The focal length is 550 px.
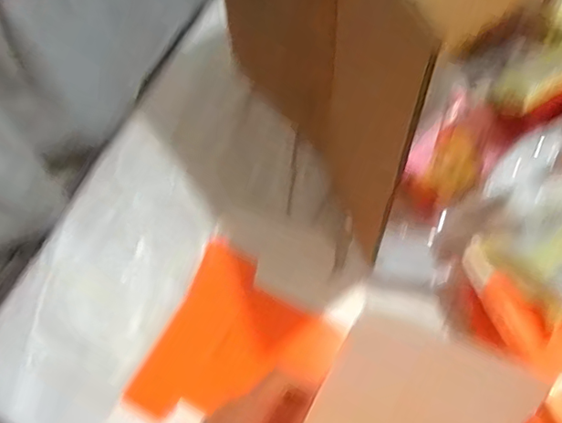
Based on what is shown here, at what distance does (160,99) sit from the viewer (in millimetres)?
658

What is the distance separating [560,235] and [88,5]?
1072 mm

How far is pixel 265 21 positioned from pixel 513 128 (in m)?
0.260

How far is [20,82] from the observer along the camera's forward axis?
1159 millimetres

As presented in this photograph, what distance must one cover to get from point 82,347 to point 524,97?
456mm

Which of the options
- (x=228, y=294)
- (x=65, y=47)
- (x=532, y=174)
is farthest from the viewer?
(x=65, y=47)

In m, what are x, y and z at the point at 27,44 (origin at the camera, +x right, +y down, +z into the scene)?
(-0.508, -0.335, 1.096)

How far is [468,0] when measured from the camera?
17.16 inches

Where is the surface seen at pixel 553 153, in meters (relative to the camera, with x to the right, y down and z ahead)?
(0.246, -0.053, 0.497)

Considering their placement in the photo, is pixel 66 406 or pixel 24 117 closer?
pixel 66 406

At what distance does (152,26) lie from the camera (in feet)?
4.457

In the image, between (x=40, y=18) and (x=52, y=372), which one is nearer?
(x=52, y=372)

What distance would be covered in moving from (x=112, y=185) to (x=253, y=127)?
0.168m

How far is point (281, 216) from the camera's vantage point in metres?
0.568

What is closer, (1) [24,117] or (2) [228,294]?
(2) [228,294]

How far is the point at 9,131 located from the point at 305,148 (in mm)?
747

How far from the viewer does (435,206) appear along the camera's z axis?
50.2cm

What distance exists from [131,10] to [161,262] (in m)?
0.928

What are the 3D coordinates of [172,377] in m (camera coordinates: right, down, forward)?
(-0.094, 0.145, 0.477)

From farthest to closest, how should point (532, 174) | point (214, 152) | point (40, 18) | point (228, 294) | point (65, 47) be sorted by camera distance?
point (65, 47) → point (40, 18) → point (214, 152) → point (228, 294) → point (532, 174)

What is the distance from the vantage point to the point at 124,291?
53.3cm

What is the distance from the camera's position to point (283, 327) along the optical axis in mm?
503

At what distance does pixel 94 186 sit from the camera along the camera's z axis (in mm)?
601
